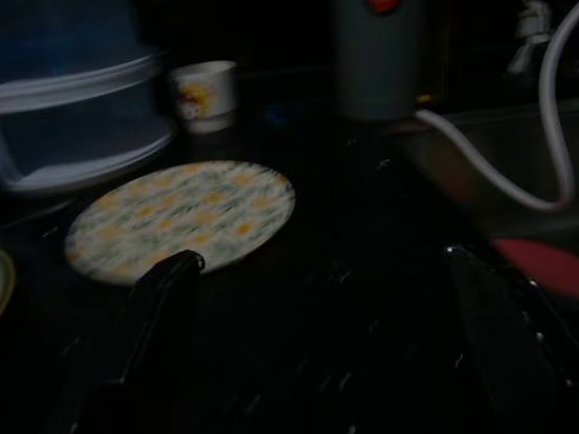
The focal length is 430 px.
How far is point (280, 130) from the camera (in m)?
0.580
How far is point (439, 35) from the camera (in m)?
0.593
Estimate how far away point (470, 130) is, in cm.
61.9
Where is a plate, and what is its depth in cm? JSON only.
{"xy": [217, 210], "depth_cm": 39.3}
